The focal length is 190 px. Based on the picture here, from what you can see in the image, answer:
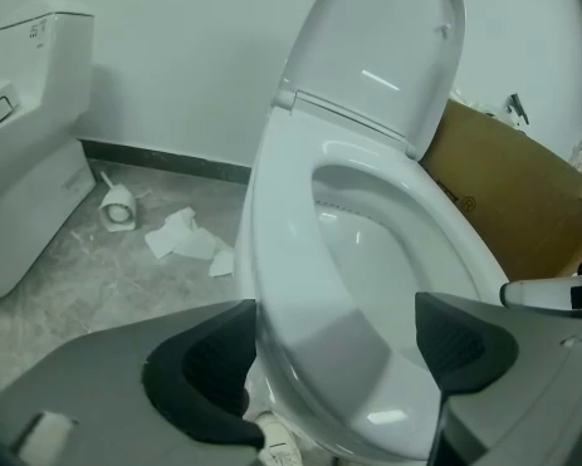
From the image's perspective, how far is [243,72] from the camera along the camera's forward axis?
0.51 meters

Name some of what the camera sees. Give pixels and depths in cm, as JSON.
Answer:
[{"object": "lid", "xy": [382, 29], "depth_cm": 23.3}]

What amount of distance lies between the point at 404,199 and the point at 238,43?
684mm

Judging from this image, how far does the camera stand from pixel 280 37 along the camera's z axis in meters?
0.42

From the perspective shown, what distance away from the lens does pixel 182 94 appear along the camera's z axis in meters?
0.54

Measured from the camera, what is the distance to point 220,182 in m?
0.81

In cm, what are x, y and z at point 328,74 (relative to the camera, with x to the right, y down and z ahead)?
(6.6, -33.0, 30.8)

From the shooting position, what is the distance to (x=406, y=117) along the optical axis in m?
0.35

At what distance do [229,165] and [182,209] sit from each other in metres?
0.26

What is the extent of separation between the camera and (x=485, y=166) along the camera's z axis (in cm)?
23.9

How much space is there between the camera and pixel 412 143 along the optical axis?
1.245 feet

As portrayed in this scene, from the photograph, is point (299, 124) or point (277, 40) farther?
point (277, 40)

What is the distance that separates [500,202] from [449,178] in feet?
0.43

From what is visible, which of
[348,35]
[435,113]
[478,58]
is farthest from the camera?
[478,58]

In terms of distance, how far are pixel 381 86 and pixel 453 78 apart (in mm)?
188

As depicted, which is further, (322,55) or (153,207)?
(153,207)

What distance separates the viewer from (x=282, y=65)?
49.3cm

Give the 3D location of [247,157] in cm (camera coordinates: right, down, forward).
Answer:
(-19.0, -30.6, 75.2)
